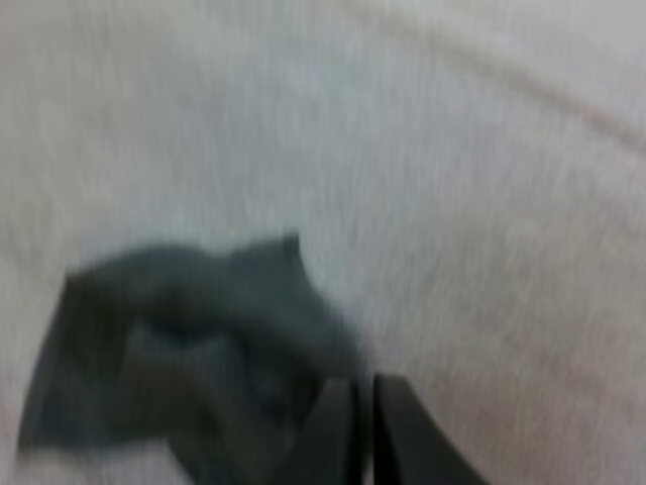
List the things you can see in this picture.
A crumpled dark cloth, two dark gripper tips and a pale surface with a faint line across it.
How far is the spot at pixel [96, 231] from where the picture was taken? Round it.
Roughly 0.41 meters from the viewpoint.
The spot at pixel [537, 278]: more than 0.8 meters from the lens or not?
No
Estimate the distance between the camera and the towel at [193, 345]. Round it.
Its depth is about 0.36 meters.
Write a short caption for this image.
A blurry view of a robot gripper beside a crumpled dark cloth on a pale surface.
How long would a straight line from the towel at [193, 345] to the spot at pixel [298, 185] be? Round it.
Straight line: 0.13 meters.
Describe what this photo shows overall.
A crumpled piece of dark grey-green cloth lies at the lower left on a pale, plain surface. The dark tips of a gripper reach in from the bottom edge, close to the cloth. The whole picture is blurry, and a faint darker line crosses the surface at the upper right.
